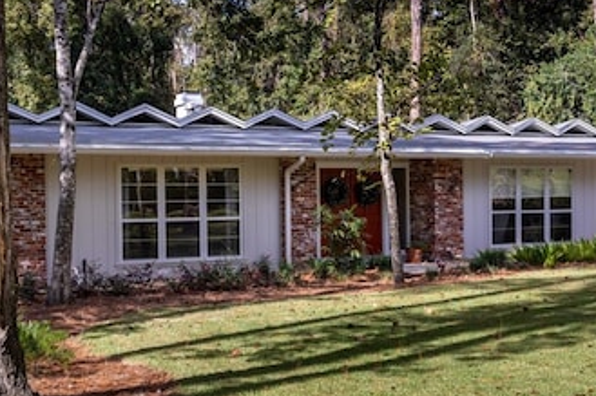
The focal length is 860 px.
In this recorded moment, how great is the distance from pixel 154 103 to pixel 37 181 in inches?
657

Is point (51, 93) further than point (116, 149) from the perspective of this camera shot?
Yes

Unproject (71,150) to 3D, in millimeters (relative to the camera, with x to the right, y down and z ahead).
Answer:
(-3427, -710, 13004)

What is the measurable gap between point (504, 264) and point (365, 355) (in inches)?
348

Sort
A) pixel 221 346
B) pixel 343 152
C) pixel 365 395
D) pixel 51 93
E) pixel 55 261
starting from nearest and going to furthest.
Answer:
pixel 365 395
pixel 221 346
pixel 55 261
pixel 343 152
pixel 51 93

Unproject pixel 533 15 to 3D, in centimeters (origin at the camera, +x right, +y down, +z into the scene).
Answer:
(893, -693, 3312)

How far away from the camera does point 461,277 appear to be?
48.9 feet

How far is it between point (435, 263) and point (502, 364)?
9472mm

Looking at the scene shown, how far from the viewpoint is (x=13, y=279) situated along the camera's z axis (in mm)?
5875

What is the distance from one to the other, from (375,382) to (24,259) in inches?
340

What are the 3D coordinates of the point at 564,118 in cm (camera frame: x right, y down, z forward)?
(847, -253, 2776)

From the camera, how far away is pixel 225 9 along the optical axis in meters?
15.6

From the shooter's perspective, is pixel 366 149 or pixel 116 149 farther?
pixel 366 149

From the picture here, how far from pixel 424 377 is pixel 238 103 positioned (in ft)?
89.5

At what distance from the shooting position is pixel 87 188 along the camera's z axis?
48.1ft

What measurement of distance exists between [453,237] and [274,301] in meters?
6.49

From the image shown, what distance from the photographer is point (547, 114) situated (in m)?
28.0

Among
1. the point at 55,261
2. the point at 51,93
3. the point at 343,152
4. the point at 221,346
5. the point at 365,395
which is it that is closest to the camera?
the point at 365,395

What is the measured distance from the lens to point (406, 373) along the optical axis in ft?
23.4

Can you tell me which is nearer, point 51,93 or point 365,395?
point 365,395

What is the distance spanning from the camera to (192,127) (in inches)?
731

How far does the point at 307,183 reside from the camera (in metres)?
16.7

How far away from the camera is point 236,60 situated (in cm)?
2961
